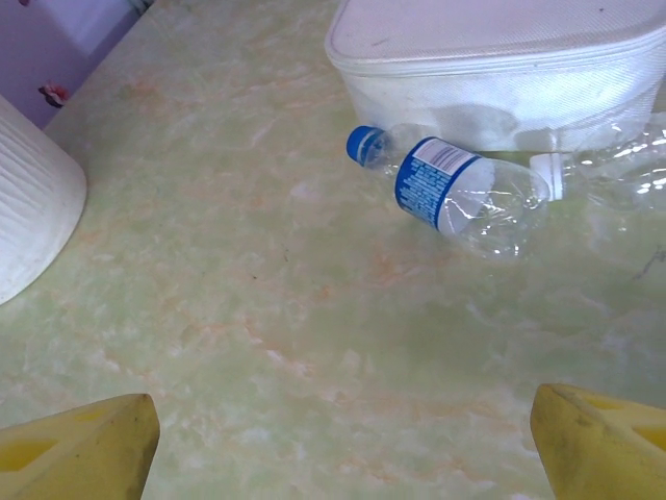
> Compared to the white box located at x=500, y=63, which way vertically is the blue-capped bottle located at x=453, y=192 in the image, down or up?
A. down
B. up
A
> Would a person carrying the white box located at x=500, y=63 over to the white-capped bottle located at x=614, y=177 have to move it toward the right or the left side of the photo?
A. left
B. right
B
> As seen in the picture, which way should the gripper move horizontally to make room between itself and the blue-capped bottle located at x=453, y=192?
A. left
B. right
A
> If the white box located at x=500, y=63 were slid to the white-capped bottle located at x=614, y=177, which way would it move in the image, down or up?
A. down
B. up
A
